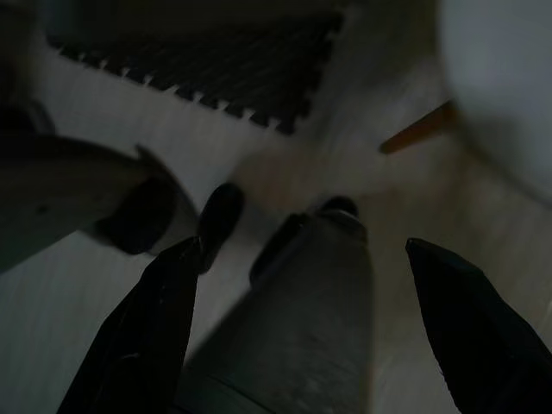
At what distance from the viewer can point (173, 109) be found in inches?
25.35

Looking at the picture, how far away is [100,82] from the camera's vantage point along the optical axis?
2.206ft

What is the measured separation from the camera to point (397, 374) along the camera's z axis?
57.3 centimetres

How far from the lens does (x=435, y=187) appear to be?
1.855ft

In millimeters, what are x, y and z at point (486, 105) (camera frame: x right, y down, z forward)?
(115, -53, 191)

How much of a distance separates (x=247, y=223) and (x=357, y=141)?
23.4 cm

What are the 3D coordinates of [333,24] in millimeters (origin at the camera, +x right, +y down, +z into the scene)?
(95, -297, 582)

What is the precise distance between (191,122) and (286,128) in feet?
0.582

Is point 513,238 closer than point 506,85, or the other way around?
point 506,85

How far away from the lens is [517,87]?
18.4 cm

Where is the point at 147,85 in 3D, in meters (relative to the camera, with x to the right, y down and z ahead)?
(-0.237, -0.215, 0.643)

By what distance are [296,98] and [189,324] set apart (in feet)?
1.745

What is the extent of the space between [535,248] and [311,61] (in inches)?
18.13

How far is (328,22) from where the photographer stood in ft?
1.903

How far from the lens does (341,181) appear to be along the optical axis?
58.8 centimetres

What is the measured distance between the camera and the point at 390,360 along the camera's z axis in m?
0.573

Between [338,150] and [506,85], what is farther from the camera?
[338,150]

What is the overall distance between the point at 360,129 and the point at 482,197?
8.68 inches

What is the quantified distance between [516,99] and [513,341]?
16.5cm

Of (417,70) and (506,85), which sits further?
(417,70)

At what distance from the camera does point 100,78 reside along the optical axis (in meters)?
0.673
